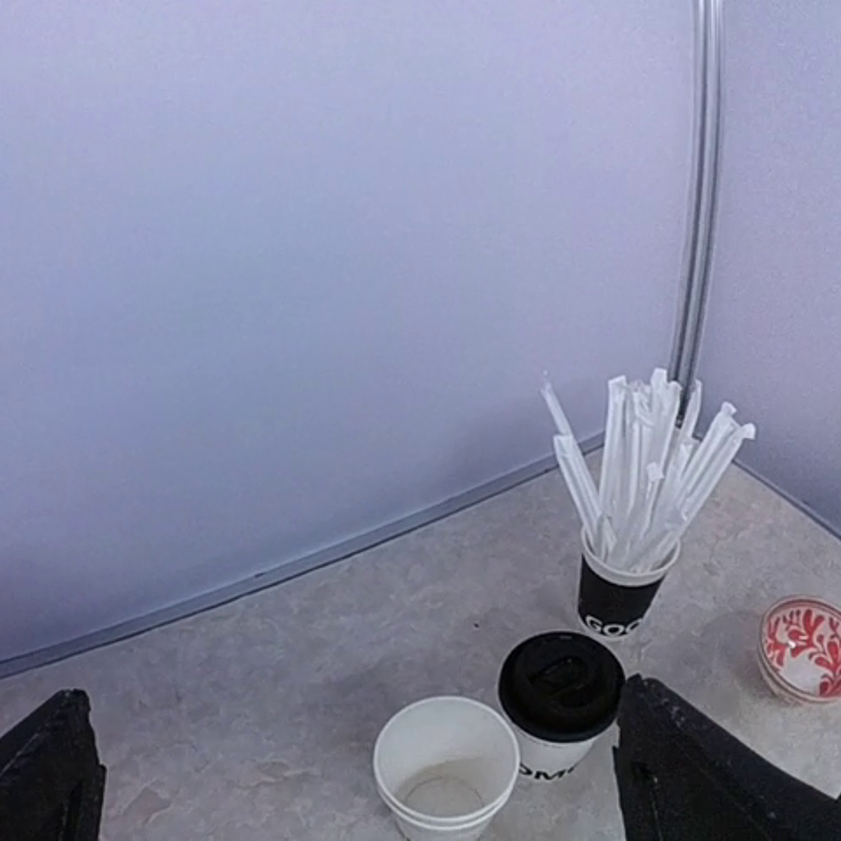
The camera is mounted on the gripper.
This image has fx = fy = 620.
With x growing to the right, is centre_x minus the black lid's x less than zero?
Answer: yes
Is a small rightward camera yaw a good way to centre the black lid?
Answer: yes
